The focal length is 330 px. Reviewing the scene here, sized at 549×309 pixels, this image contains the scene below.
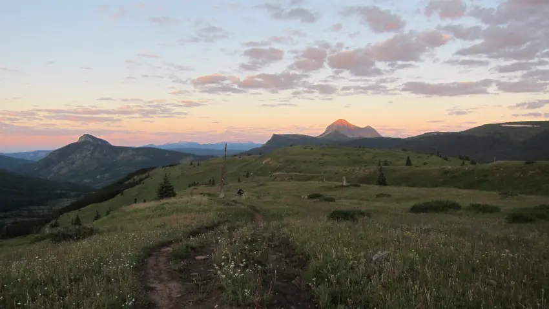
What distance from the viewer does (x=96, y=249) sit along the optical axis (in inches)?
498

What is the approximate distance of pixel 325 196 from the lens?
43.8m

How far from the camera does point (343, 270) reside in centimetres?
816

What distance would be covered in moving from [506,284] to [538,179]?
46.8m

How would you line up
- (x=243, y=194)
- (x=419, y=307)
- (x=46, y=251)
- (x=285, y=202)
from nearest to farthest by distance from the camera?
(x=419, y=307) → (x=46, y=251) → (x=285, y=202) → (x=243, y=194)

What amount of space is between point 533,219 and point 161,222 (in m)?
24.1

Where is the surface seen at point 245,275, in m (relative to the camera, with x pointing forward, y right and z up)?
(8.62, -0.76, -3.20)

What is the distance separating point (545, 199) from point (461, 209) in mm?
11389

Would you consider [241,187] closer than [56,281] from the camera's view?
No

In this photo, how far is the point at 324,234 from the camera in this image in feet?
42.5

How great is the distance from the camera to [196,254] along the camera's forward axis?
12703mm

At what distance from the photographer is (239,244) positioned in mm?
12453

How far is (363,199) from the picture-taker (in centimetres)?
4000

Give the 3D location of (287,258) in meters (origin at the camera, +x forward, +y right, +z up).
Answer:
(10.96, 0.44, -3.48)

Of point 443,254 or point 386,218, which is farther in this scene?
point 386,218

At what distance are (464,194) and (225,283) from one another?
120 ft

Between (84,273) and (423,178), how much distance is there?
201 ft

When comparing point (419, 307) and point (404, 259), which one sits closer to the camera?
point (419, 307)

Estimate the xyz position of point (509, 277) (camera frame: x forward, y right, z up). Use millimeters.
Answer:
(7344, 5299, -2755)

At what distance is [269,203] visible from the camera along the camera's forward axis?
37.3 m

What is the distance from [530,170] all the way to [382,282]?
5098 centimetres

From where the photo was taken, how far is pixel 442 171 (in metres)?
59.2

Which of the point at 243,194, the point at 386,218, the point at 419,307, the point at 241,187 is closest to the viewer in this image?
the point at 419,307
